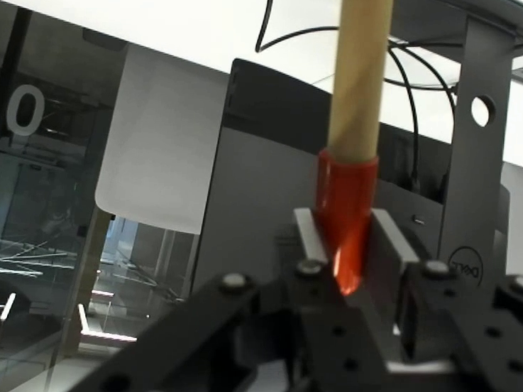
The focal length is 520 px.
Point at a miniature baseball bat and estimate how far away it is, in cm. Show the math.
Position in the image: (359, 91)
Opposite edges: (330, 108), (379, 112)
Apparent span = √((379 − 330)² + (112 − 108)²) = 49 px
Actual span ≈ 1.5 cm
Depth = focal length × actual span ÷ apparent span = 520 × 1.5 ÷ 49 = 15.9 cm
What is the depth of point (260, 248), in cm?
55.5
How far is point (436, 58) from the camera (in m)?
0.823
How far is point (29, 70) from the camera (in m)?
4.646
